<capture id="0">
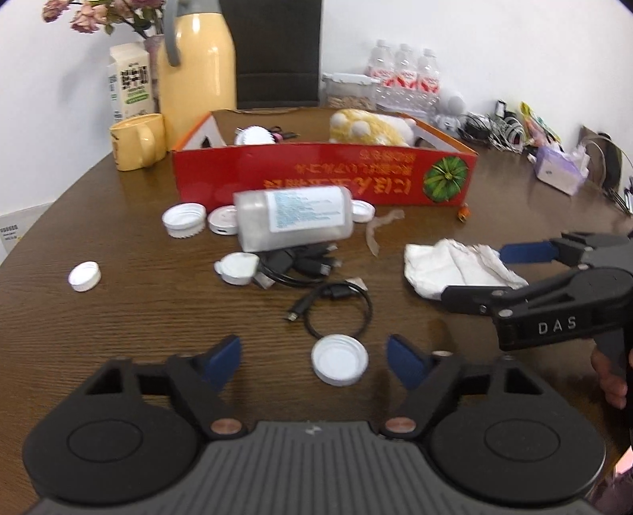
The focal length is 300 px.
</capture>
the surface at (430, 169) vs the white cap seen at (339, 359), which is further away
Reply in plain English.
As for the surface at (430, 169) and the white cap seen at (339, 359), the farther away is the surface at (430, 169).
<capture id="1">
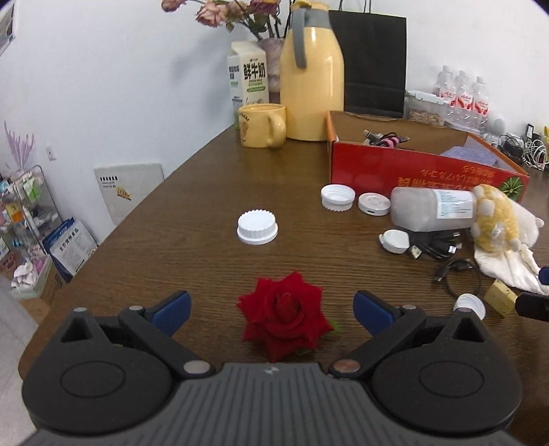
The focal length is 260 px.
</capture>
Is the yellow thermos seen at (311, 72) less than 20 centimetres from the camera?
no
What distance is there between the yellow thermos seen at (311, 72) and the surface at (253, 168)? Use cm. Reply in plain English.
Between the yellow thermos seen at (311, 72) and the surface at (253, 168), the distance is 23.1 centimetres.
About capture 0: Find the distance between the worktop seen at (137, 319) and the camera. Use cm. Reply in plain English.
Seen from the camera, the worktop seen at (137, 319) lies at a depth of 17.8 centimetres.
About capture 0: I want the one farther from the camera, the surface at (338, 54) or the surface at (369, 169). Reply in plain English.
Between the surface at (338, 54) and the surface at (369, 169), the more distant from the lens is the surface at (338, 54).
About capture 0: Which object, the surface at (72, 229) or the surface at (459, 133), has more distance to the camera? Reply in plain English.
Checking the surface at (72, 229) against the surface at (459, 133), the farther from the camera turns out to be the surface at (459, 133).
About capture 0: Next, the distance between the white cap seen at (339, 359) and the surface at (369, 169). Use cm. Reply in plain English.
The distance separating the white cap seen at (339, 359) and the surface at (369, 169) is roughly 19.8 centimetres.
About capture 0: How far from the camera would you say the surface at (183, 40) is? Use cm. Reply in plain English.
The camera sees the surface at (183, 40) at a depth of 34.0 centimetres.
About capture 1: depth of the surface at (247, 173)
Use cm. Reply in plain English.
The range from the camera to the surface at (247, 173) is 39.1 centimetres.
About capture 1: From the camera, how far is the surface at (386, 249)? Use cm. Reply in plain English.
Looking through the camera, the surface at (386, 249) is about 22.8 centimetres away.
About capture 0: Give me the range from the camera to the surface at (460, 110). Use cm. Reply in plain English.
The camera sees the surface at (460, 110) at a depth of 65.2 centimetres.
